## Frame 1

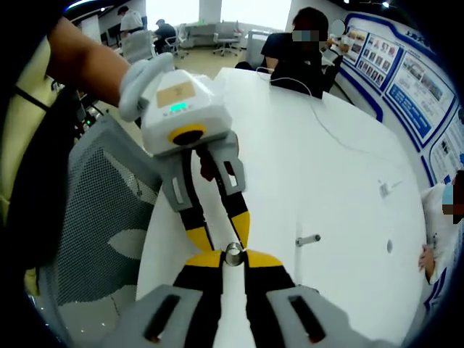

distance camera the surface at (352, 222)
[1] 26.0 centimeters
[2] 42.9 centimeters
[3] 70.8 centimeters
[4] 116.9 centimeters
1
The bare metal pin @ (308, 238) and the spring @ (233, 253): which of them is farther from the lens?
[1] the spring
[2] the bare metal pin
2
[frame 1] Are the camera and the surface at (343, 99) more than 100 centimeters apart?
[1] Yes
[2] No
1
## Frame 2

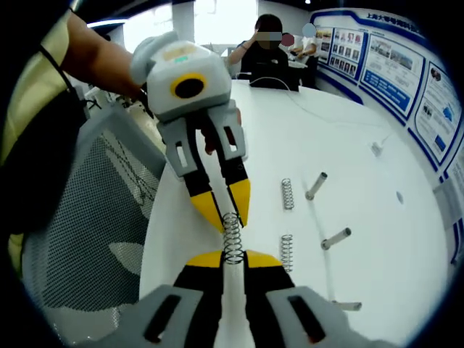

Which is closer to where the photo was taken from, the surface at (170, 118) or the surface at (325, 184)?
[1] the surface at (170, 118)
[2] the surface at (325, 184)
1
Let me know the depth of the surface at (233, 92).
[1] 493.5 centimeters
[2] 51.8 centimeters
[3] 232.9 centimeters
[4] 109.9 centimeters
2
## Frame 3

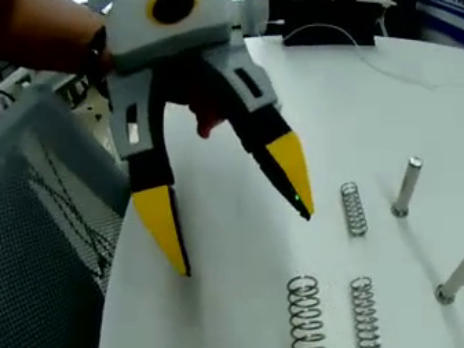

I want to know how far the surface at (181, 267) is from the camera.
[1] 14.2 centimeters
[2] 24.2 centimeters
1
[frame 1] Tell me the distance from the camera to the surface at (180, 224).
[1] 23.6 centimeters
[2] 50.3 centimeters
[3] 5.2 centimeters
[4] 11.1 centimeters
1
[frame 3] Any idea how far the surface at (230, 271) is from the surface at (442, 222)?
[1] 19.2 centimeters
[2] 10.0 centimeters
1
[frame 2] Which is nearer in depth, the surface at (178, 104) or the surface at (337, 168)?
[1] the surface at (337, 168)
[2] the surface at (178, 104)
2
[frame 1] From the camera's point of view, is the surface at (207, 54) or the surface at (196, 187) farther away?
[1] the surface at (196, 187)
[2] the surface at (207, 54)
2
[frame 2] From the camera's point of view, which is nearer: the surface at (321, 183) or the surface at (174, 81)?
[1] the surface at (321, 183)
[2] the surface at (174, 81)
2
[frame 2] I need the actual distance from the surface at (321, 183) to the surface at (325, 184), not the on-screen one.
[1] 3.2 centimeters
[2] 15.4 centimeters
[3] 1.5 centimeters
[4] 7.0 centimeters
4
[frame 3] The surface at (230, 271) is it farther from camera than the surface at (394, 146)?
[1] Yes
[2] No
2
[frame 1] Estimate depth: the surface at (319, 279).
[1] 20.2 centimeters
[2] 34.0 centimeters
1
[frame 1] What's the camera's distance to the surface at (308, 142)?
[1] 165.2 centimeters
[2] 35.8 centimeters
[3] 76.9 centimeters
2
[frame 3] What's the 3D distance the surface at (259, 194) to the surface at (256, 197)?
0.5 centimeters
